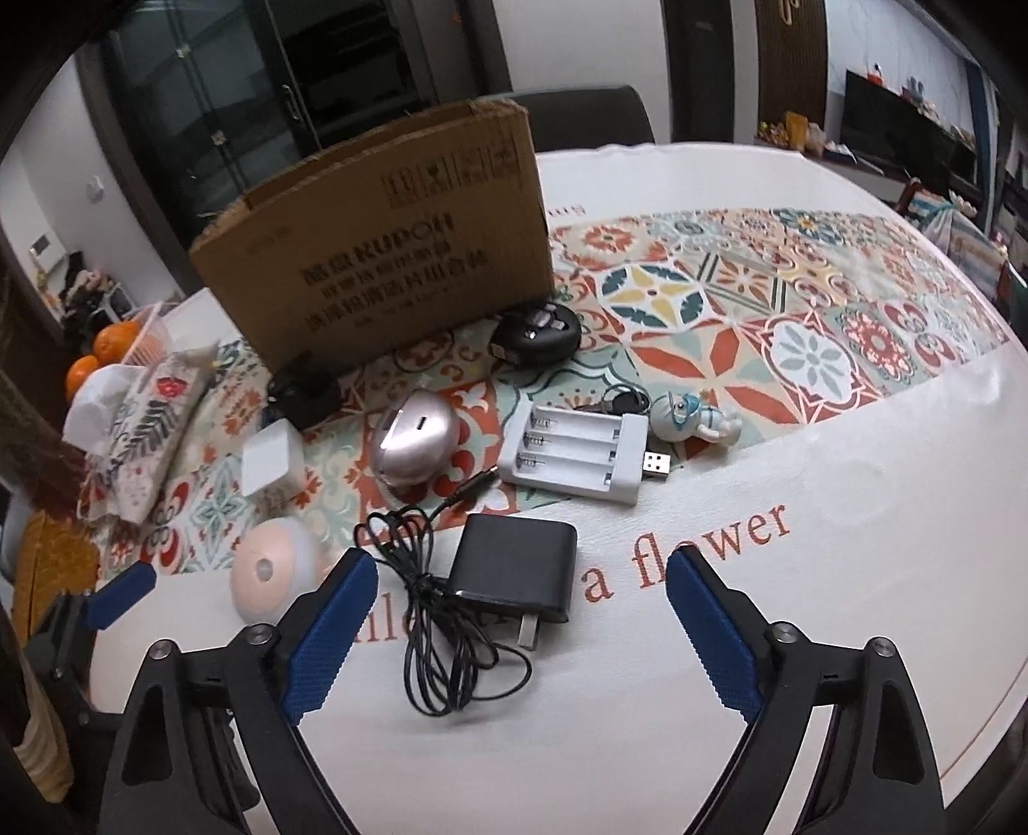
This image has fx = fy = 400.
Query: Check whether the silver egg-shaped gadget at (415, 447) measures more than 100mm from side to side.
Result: nope
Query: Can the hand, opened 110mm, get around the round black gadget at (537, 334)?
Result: yep
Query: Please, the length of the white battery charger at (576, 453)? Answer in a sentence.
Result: In the real world, the longest dimension of the white battery charger at (576, 453) is about 87mm.
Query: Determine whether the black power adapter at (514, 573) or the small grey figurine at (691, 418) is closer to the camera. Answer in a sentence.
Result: Looking at the black power adapter at (514, 573) and the small grey figurine at (691, 418), what sits nearer the lens is the black power adapter.
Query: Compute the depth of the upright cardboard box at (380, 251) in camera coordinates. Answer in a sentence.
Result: The distance between the lens and the upright cardboard box at (380, 251) is 215mm.
